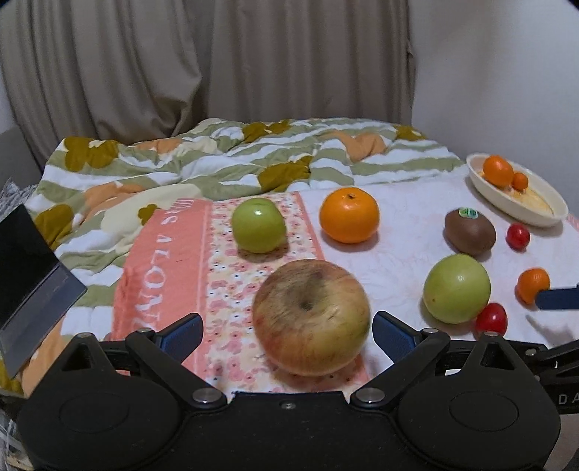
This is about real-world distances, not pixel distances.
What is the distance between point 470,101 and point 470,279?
1.146 m

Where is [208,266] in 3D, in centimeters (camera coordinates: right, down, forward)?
(-7.6, 2.8, 25.4)

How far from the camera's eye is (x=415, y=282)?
0.228m

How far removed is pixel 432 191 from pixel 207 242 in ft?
1.000

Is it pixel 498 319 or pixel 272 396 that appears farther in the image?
pixel 498 319

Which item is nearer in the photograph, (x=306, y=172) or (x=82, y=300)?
(x=82, y=300)

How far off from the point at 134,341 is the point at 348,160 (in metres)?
0.854

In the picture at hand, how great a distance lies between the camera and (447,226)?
0.260 meters

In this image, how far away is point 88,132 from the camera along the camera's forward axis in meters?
1.064

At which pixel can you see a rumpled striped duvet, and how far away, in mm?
(252, 153), 949 mm

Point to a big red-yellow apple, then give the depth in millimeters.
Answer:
(311, 317), 140 millimeters

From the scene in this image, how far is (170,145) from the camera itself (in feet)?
3.144

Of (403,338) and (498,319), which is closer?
(403,338)

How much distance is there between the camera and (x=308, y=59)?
119.0cm

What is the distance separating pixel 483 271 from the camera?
0.172 metres

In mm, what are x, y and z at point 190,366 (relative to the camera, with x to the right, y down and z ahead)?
(-71, 92, 172)

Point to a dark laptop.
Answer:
(25, 283)

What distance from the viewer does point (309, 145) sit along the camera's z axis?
0.953 metres

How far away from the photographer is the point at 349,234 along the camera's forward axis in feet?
0.832

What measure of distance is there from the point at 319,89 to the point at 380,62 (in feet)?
1.295
